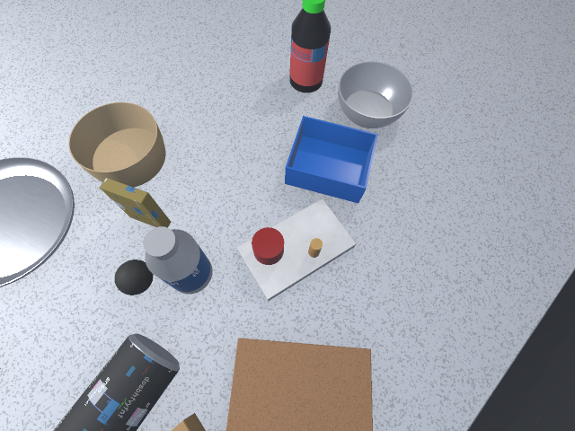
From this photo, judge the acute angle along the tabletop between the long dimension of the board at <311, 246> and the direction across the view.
About 32 deg.
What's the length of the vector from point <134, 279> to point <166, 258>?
About 9.7 centimetres.
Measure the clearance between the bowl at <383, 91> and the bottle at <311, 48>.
About 3.6 centimetres.
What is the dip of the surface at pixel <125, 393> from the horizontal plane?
About 19 deg.
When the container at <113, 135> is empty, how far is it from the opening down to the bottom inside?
About 5.0 centimetres.
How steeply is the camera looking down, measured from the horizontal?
About 66 deg.
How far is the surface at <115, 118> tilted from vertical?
About 6 deg.
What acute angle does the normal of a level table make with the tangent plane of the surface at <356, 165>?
About 90 deg.
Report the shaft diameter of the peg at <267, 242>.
About 3.9 centimetres.
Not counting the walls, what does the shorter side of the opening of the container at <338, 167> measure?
About 8.7 centimetres.
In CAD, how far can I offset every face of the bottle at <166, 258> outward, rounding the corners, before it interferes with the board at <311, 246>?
About 3.9 centimetres.
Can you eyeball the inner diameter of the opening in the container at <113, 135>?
About 11.3 centimetres.
